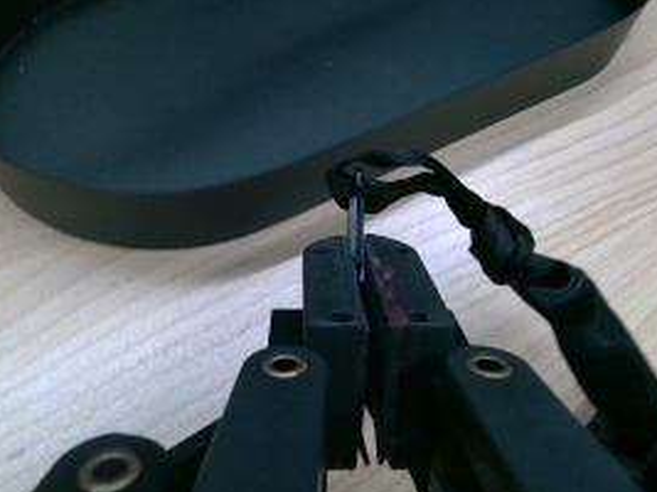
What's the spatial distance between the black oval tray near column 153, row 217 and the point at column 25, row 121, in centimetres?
It's about 8.1 centimetres.
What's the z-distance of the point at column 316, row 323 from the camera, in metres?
0.080 metres.
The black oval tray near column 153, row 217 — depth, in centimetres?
I'd say 15.3 centimetres.
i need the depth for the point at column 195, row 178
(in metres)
Somewhere near 0.184 metres.
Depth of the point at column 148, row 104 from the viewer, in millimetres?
Approximately 201 millimetres.
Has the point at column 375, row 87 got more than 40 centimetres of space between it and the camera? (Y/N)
N.
